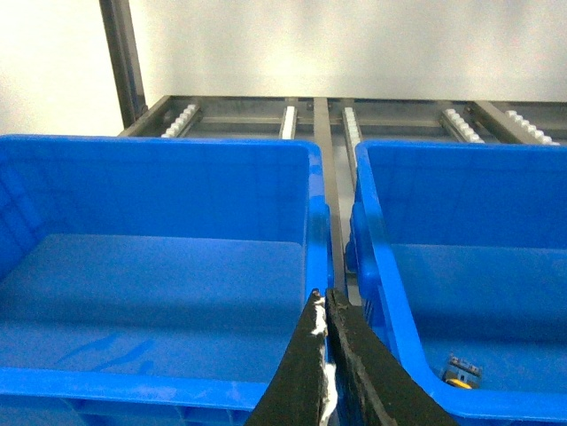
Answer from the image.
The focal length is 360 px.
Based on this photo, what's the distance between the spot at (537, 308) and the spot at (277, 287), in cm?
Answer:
32.4cm
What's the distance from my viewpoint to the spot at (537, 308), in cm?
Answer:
44.0cm
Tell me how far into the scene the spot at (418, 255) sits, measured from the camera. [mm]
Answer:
506mm
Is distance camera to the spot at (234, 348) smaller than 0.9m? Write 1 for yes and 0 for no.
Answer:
1
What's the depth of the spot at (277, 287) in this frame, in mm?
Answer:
456mm
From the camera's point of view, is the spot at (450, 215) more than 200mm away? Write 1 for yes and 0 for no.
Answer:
1
